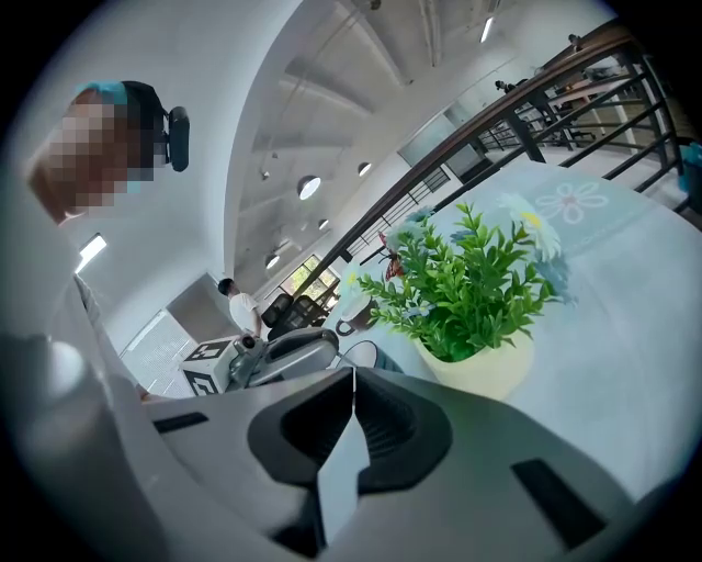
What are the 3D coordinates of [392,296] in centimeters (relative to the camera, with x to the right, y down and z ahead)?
(3.8, 1.5, 15.6)

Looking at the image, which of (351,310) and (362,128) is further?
(362,128)

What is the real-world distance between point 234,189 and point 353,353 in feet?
6.488

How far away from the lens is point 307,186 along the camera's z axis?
106.84 inches

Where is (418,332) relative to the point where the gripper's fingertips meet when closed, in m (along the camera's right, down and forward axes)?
(0.069, -0.005, 0.041)

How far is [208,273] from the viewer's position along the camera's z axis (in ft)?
7.484

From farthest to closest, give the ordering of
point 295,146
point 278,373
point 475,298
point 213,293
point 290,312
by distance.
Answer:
point 295,146 > point 213,293 > point 290,312 > point 278,373 > point 475,298

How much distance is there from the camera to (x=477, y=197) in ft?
1.559

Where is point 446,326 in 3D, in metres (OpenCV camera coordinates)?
(0.081, 0.039, 0.129)

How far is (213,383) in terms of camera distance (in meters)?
0.132

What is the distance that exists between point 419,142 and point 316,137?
375.3cm

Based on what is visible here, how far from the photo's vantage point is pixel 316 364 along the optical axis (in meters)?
0.160

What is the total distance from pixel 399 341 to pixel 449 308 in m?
0.219

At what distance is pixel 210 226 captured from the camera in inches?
72.19

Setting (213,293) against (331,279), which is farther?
(331,279)

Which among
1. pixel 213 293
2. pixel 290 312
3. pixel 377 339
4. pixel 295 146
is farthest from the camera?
pixel 295 146

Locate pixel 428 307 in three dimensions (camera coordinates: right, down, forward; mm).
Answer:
(62, 22, 127)

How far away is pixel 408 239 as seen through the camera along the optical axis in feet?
0.441

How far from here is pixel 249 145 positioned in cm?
106.6

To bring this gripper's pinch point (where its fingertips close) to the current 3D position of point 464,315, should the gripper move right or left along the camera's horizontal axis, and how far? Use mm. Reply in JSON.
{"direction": "right", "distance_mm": 90}

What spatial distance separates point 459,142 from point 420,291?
2.888 ft

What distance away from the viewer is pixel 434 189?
5494mm

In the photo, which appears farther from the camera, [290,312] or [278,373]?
[290,312]

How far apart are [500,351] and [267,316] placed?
5.257 feet

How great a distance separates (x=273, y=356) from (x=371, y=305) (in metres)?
0.265

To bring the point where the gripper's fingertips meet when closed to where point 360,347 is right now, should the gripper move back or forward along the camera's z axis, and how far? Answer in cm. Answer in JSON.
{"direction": "forward", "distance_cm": 10.6}

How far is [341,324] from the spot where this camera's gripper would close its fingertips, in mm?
357
